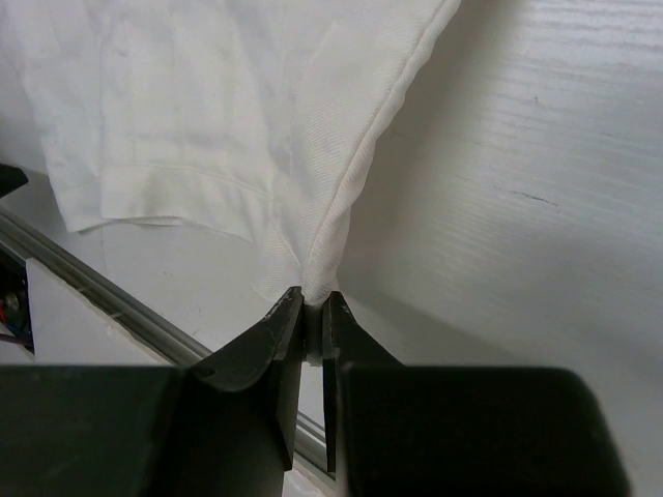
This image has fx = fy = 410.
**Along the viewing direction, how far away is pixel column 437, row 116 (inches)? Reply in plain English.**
Relative to the camera, pixel column 437, row 116 sits at a depth of 6.3 inches.

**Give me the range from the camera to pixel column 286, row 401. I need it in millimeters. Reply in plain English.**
Pixel column 286, row 401 appears at a camera distance of 86 millimeters.

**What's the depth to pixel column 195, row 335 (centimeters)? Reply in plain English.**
The distance from the camera to pixel column 195, row 335 is 28.2 centimeters.

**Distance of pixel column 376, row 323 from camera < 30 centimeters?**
Yes

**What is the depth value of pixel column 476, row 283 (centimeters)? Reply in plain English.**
The depth of pixel column 476, row 283 is 16.7 centimeters.

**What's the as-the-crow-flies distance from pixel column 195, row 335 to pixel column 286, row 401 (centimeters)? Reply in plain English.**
Between pixel column 195, row 335 and pixel column 286, row 401, the distance is 21.5 centimeters.

